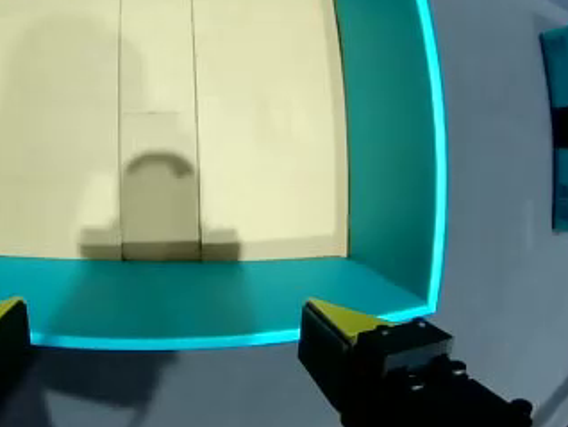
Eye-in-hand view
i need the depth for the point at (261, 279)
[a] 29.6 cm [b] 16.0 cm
a
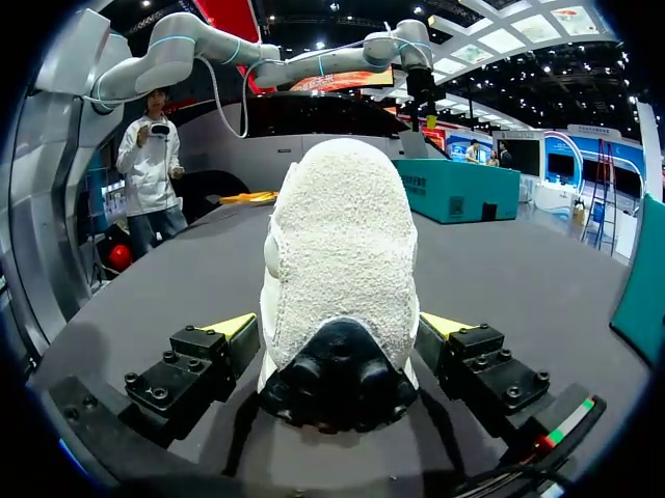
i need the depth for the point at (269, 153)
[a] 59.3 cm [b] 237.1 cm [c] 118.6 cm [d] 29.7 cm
b
